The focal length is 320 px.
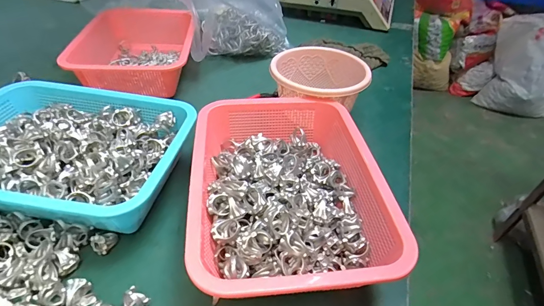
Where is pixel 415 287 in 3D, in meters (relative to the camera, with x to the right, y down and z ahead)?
(0.473, 0.446, 1.068)

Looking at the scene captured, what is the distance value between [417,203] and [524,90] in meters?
1.084

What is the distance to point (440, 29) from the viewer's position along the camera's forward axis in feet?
6.099

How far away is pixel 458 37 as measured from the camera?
6.497 ft

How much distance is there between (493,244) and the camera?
1.293 meters

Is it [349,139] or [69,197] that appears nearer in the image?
[69,197]

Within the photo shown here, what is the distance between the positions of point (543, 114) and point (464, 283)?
5.241 ft

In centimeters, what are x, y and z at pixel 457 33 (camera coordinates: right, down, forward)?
(114.1, -73.4, 198.4)

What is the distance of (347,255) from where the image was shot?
321 millimetres

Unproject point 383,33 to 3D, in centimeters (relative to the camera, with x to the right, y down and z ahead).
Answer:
(29.1, -31.0, 84.0)

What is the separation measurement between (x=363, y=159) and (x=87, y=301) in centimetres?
30.0

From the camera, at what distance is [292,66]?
0.548 m

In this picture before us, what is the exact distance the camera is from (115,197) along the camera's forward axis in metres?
0.336

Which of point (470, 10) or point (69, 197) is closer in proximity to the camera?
point (69, 197)

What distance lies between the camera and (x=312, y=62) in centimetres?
55.5

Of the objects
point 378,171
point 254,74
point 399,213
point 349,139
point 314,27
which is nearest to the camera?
point 399,213

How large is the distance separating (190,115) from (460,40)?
2122 mm

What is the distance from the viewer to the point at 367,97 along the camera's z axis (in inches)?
24.23

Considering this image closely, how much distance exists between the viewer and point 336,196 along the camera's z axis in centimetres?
36.5

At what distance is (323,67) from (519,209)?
3.792ft

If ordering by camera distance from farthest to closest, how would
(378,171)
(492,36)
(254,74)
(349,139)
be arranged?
1. (492,36)
2. (254,74)
3. (349,139)
4. (378,171)

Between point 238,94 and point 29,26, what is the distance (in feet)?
1.859

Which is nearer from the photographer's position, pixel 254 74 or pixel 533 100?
pixel 254 74
